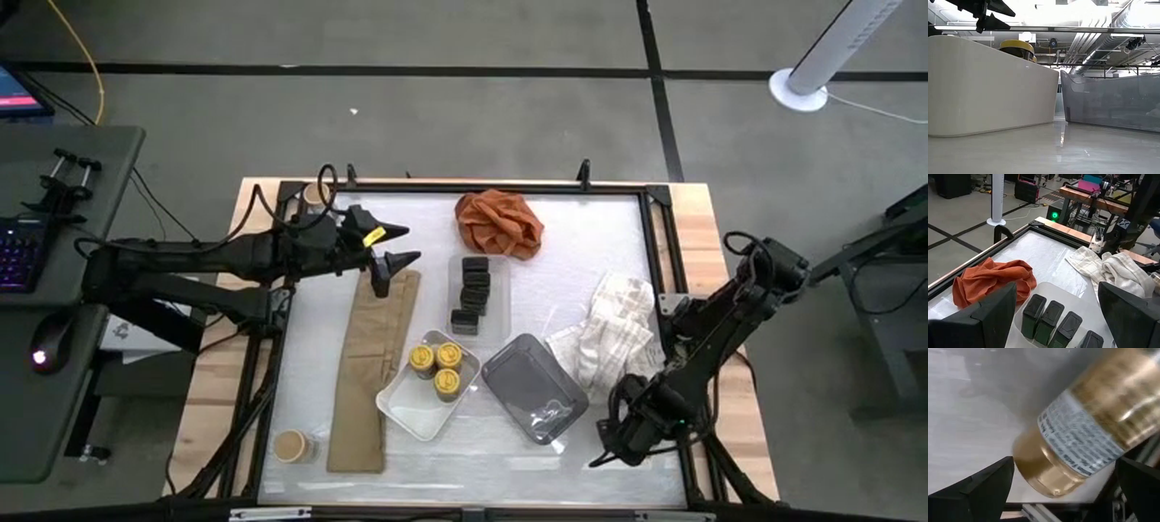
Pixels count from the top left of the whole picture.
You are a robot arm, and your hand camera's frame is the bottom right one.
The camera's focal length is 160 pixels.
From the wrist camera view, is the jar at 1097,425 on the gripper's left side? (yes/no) no
